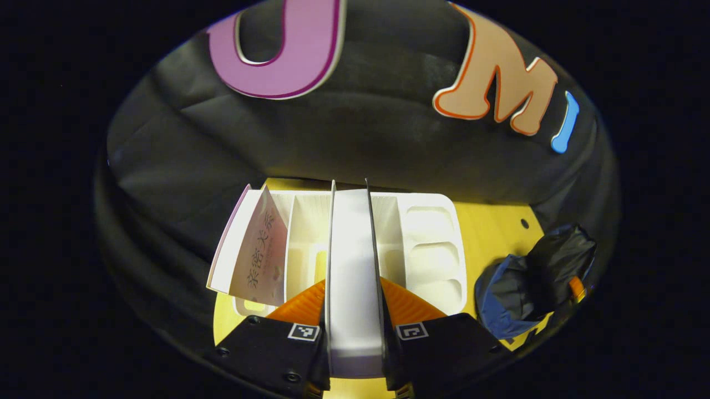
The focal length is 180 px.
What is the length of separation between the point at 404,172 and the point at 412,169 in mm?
22

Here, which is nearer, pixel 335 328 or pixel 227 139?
pixel 335 328

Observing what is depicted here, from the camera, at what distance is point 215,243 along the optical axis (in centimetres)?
45.2

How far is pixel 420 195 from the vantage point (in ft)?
0.93

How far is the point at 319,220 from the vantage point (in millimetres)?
324

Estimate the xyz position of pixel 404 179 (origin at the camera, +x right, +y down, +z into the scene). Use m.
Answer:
(0.126, -0.067, 0.429)

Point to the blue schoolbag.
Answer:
(502, 300)

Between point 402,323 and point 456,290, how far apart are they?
0.21 metres

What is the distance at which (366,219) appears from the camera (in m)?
0.15

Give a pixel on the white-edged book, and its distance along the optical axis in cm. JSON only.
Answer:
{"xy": [353, 277], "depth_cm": 10.7}

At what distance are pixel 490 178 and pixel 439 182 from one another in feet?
0.57

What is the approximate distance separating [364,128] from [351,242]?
10.30 inches

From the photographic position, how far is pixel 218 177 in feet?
1.24

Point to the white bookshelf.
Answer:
[430, 243]

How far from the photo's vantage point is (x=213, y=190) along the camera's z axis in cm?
39.1

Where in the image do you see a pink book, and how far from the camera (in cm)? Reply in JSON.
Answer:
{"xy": [260, 255], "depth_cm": 19.7}

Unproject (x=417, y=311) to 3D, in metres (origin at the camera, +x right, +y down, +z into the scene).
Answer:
(0.037, 0.071, 0.081)

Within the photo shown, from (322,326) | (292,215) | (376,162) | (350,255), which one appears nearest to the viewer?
(322,326)

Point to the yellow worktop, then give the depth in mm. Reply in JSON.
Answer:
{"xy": [488, 233], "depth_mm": 437}

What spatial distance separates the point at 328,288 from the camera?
101mm

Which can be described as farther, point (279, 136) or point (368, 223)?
point (279, 136)

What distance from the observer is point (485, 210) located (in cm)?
50.0
